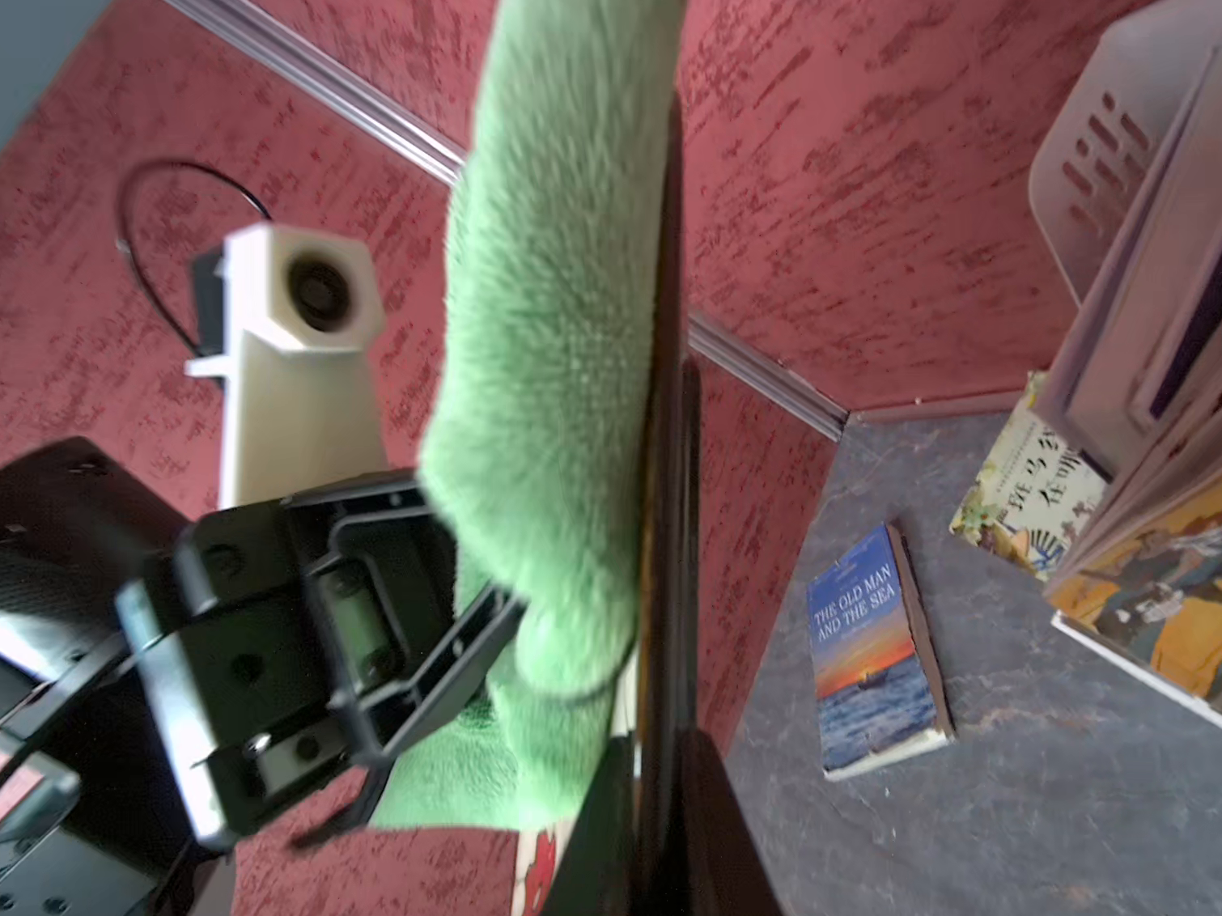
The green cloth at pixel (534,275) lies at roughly 0.078 meters from the camera.
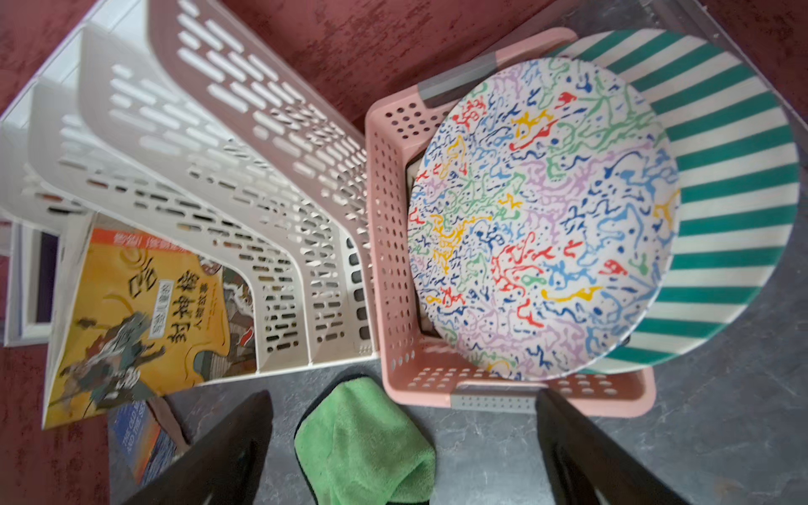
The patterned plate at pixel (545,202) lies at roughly 0.233 meters from the camera.
